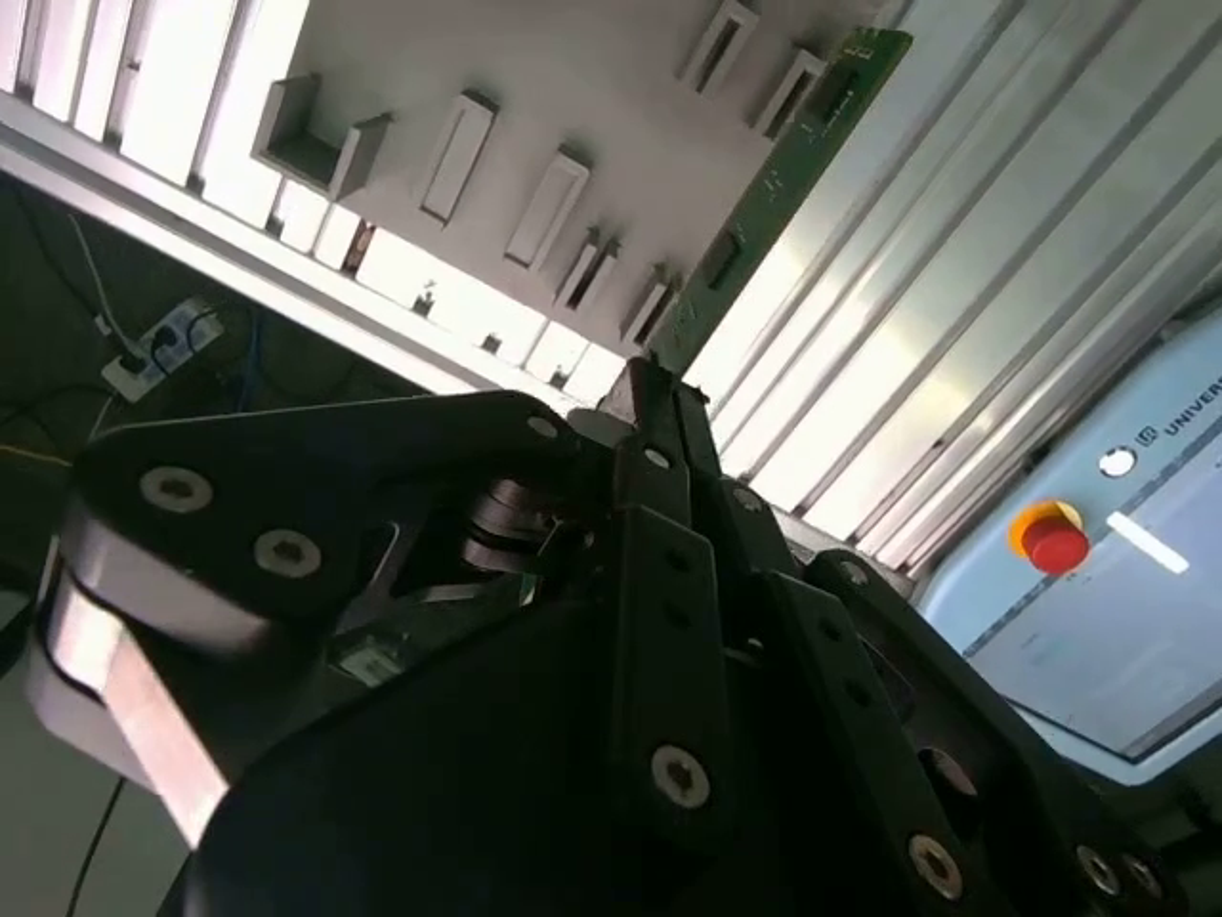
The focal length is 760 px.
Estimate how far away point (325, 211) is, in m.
0.364
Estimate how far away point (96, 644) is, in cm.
7.4
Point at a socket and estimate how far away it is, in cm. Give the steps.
Pixel: (193, 316)
Opposite edges: (148, 331), (177, 368)
Apparent size = sqrt((177 - 148)**2 + (368 - 331)**2) = 47 px
Real size ~ 7.6 cm
Depth = focal length * real size / apparent size = 760 * 7.6 / 47 = 122.9 cm
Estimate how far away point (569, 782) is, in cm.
6.8
